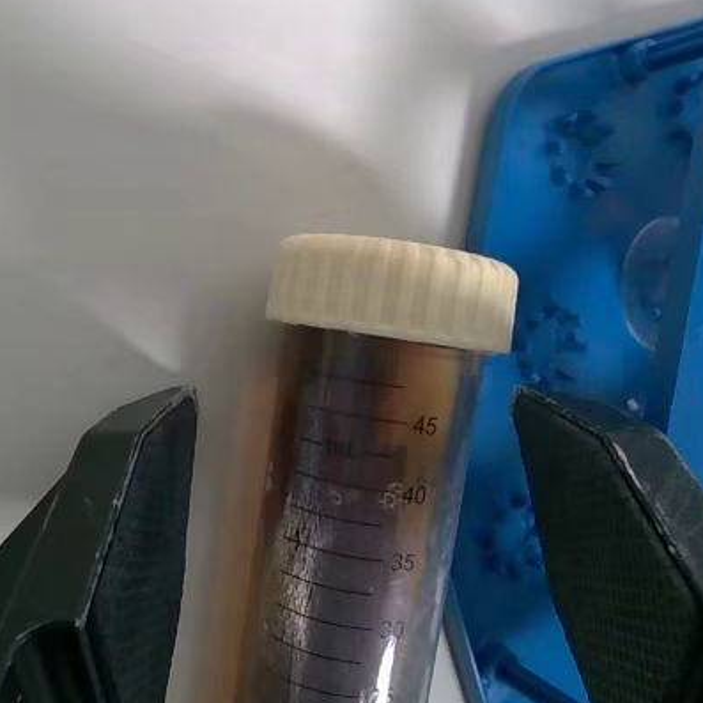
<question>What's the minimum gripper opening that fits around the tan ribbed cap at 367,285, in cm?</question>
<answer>1.3 cm</answer>
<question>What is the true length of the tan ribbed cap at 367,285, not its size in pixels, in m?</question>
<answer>0.034 m</answer>
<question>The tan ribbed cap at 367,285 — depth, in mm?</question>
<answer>93 mm</answer>
